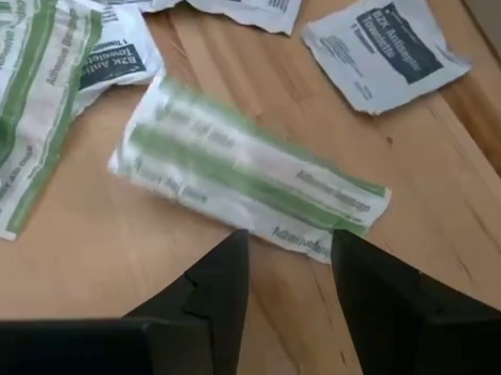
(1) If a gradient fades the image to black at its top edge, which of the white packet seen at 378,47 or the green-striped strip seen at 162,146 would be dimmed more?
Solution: the white packet
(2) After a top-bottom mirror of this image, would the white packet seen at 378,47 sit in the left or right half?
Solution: right
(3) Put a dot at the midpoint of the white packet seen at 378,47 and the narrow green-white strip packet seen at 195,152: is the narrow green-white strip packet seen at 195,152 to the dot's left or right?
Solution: left
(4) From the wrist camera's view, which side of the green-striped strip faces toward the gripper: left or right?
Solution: right
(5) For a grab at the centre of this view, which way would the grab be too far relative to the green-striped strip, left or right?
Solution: right
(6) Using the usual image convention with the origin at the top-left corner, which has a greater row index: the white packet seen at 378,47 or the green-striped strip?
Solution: the green-striped strip
